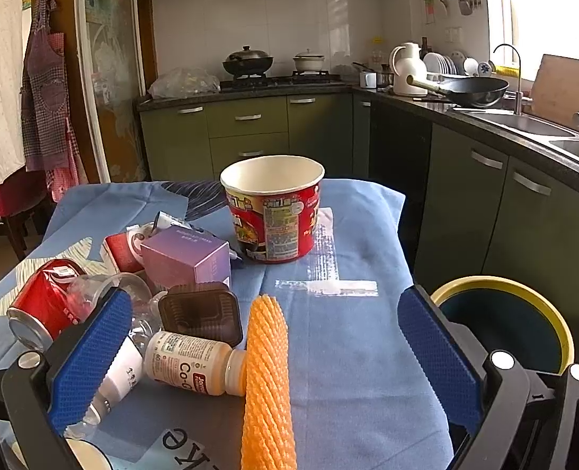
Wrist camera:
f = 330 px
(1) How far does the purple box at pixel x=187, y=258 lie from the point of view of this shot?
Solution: 29.1cm
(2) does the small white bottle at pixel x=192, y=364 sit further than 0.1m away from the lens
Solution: yes
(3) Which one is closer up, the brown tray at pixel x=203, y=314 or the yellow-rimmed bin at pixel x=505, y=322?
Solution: the brown tray
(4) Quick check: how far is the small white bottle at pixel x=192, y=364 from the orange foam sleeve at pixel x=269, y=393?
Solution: 7.3cm
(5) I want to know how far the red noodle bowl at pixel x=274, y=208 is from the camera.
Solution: 36.6cm
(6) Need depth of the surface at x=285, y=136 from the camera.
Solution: 184.0cm
